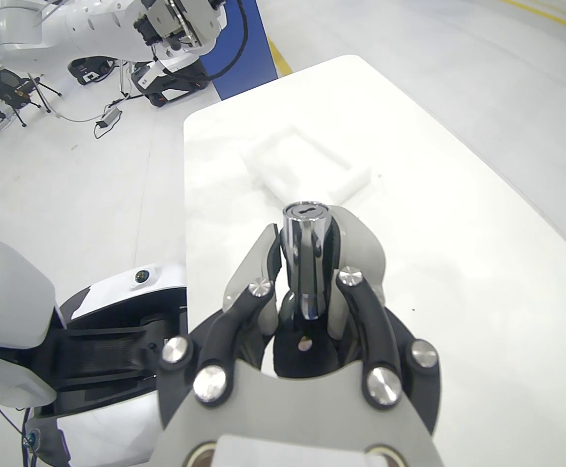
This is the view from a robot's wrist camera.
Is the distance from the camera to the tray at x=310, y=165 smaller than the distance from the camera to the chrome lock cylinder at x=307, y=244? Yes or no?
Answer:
no
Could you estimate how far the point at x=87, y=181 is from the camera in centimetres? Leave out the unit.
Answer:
193.4
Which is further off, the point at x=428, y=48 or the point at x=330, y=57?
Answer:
point at x=330, y=57
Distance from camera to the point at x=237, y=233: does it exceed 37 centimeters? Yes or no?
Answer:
yes
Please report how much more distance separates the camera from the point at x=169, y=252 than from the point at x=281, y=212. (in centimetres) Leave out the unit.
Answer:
88.5
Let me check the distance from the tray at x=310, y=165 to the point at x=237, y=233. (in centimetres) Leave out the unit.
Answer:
20.7
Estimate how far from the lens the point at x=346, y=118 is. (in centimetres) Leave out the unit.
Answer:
55.8
